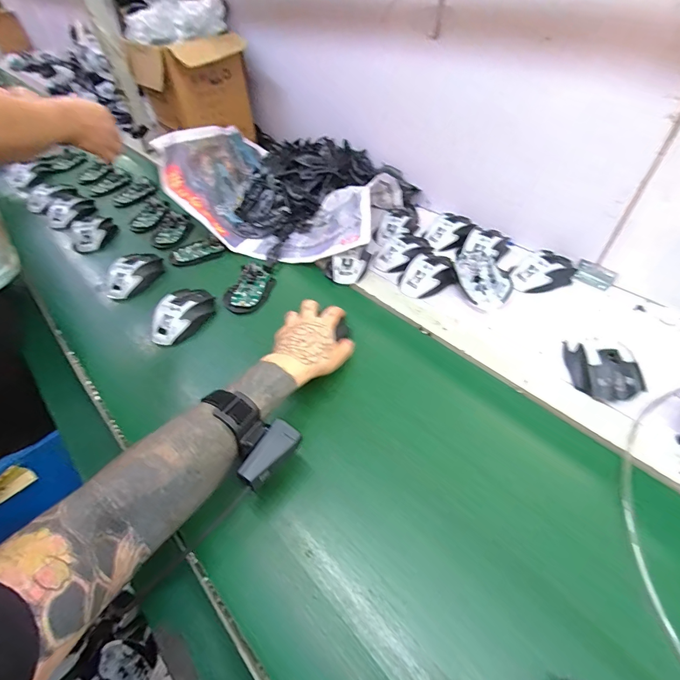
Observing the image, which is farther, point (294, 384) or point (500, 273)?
point (500, 273)

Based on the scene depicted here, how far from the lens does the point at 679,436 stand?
0.426 metres

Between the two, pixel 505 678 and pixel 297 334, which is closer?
pixel 505 678

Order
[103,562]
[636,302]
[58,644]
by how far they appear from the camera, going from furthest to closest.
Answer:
[636,302]
[103,562]
[58,644]

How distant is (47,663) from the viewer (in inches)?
8.23

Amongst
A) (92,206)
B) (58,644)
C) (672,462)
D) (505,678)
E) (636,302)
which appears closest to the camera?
(58,644)

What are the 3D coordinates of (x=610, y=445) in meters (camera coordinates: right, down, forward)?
(0.310, 0.121, 0.423)

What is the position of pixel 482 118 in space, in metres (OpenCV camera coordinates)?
(0.254, -0.395, 0.658)

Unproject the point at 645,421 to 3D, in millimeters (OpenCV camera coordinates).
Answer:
(363, 97, 438)

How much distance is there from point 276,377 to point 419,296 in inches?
11.96

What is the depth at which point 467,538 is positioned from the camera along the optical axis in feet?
1.213

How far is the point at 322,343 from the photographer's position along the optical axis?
18.08 inches

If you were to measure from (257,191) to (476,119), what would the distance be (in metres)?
0.460

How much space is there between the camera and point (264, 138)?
1.103m

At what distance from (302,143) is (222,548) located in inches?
36.81

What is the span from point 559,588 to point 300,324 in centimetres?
37.5

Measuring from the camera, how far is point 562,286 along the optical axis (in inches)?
24.15

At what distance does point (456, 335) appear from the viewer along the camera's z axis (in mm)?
548

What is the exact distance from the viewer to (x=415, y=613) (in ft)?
1.085

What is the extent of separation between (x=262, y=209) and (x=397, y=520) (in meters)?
0.652

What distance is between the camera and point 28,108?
0.472 metres

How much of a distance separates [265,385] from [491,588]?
28.7 cm
